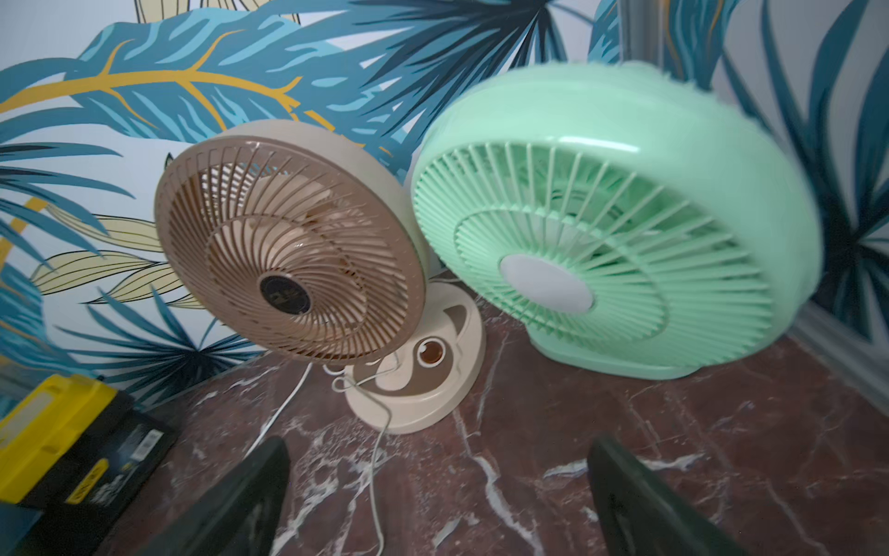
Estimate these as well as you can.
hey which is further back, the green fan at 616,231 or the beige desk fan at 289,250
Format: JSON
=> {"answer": "beige desk fan"}
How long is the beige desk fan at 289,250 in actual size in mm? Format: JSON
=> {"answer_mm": 343}
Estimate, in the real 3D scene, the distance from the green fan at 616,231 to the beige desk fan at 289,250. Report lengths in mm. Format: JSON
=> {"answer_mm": 227}
